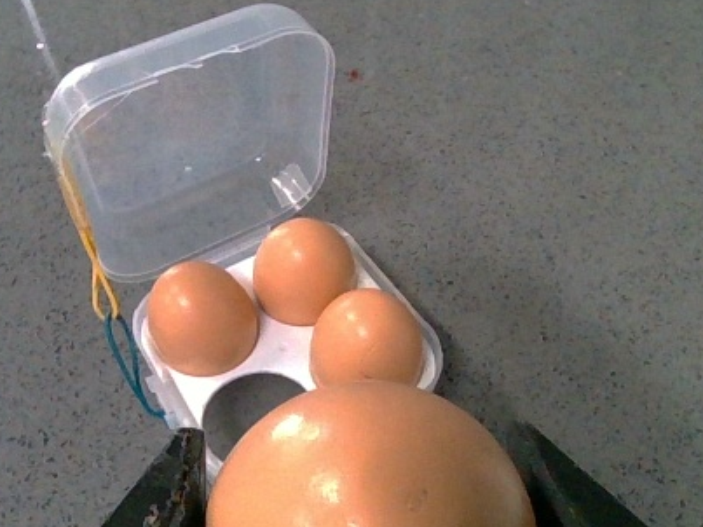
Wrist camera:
Input: How far is the spot at pixel [463, 355] from me, looking through this camera?
Output: roughly 298 mm
Input: Could you estimate how far the spot at pixel [283, 318] is from the camera?
Output: roughly 270 mm
Input: Can you see whether the spot at pixel [267, 301] or the spot at pixel [449, 309] is farther from the camera?
Output: the spot at pixel [449, 309]
Input: I need to know which is nearer the camera, the spot at pixel [149, 72] or the spot at pixel [573, 103].
Output: the spot at pixel [149, 72]
Input: What's the distance from my viewpoint to the spot at pixel [402, 491]?
Output: roughly 73 mm
